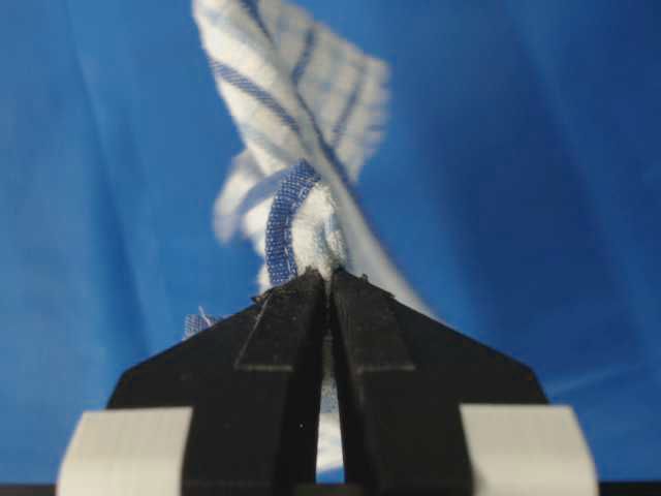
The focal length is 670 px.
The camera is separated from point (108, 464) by 77mm.
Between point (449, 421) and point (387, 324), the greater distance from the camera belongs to point (387, 324).
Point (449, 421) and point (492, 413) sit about 5mm from each other.
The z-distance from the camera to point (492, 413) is 79mm.
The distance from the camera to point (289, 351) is 98mm.
